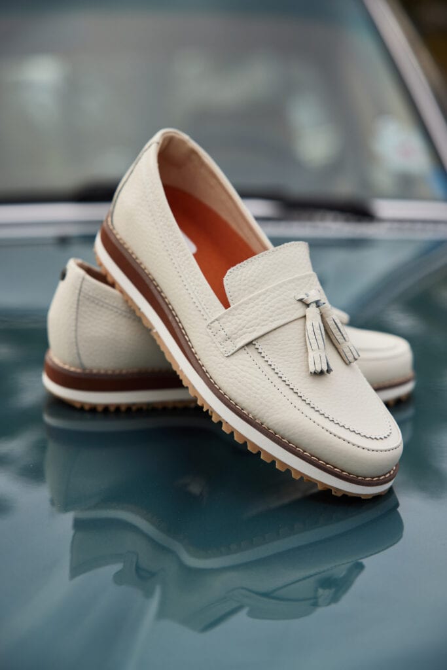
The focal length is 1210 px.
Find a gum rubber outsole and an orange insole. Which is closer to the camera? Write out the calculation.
Gum rubber outsole: at (212, 412), depth ≈ 74.5 cm
Orange insole: at (208, 239), depth ≈ 87.9 cm
Comparison: 74.5 < 87.9
Closer: gum rubber outsole
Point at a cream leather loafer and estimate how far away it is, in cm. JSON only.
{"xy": [144, 360], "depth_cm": 83.8}
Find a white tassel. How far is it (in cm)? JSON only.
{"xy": [315, 334], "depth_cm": 72.9}
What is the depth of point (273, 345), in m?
0.73
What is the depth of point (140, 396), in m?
0.84
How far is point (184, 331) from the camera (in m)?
0.79
